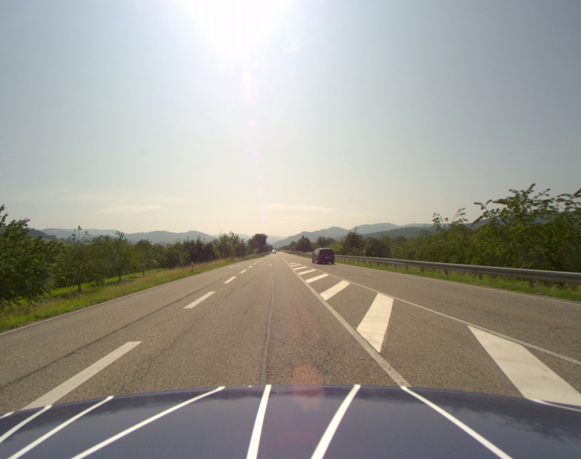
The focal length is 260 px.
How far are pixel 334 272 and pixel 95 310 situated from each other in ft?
44.8

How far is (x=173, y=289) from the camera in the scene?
12.2 m

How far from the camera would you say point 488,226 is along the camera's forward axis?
20.4 meters

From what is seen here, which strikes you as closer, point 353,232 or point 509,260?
point 509,260

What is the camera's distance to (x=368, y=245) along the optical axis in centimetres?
4514

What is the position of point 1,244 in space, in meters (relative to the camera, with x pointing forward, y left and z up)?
(15.18, 18.44, -0.94)

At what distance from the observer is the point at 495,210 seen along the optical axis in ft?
66.3

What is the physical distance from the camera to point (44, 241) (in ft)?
63.1

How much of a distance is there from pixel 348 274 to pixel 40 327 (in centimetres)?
1462

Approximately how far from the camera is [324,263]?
25.1m

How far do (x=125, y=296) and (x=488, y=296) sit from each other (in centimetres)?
1390

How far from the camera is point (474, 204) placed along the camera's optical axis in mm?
20905

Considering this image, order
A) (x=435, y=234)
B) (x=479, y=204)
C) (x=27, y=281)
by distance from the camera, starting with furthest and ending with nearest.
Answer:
1. (x=435, y=234)
2. (x=479, y=204)
3. (x=27, y=281)

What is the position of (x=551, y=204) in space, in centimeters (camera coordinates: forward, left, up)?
(1855, -1654, 151)

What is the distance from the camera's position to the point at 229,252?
49.4 m

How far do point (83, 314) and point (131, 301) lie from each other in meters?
1.97

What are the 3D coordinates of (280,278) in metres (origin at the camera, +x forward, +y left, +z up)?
(14.93, 0.64, -2.85)

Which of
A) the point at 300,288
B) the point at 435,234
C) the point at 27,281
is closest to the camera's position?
the point at 300,288

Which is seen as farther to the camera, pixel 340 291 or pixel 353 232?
pixel 353 232

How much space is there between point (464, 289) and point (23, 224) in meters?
27.3

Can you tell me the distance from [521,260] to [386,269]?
23.6 ft

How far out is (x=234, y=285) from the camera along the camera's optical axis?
1288 cm

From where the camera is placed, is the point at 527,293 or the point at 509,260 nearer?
the point at 527,293
